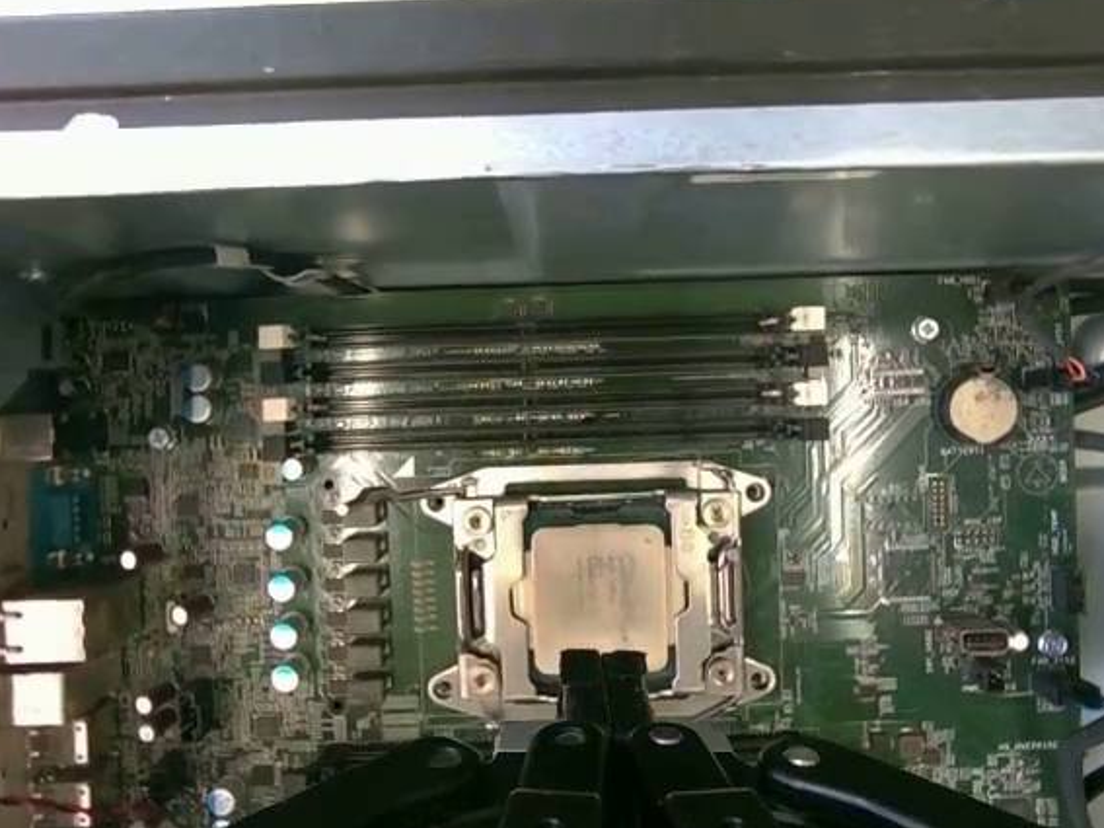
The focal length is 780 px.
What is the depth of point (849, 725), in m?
0.228
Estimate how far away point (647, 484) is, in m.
0.226
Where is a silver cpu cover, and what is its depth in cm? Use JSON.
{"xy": [604, 558], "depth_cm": 22.0}
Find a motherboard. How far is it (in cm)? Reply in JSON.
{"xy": [331, 523], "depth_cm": 22.9}
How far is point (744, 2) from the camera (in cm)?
7.8
